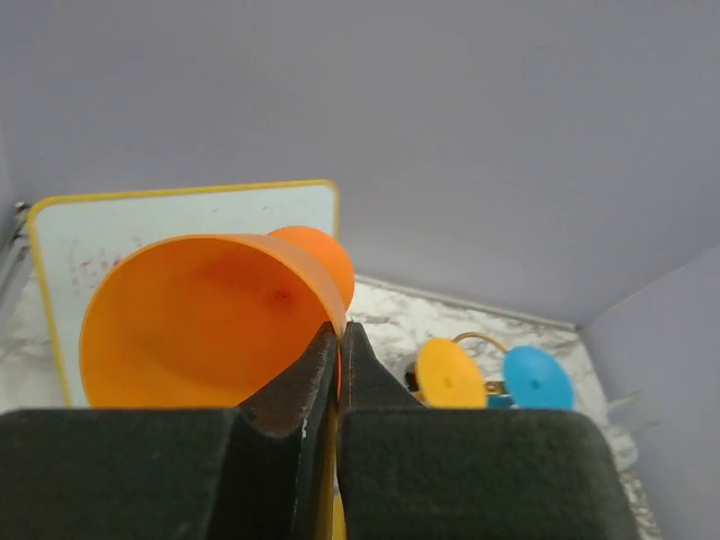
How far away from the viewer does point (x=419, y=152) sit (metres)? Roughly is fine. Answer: Roughly 0.63 metres from the viewpoint.
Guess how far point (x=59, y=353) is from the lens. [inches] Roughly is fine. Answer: 17 inches, roughly.
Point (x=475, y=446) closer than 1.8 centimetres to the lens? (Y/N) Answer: N
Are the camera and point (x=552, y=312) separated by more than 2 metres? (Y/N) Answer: N
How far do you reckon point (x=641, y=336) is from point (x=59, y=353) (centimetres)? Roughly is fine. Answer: Roughly 106 centimetres in a straight line.
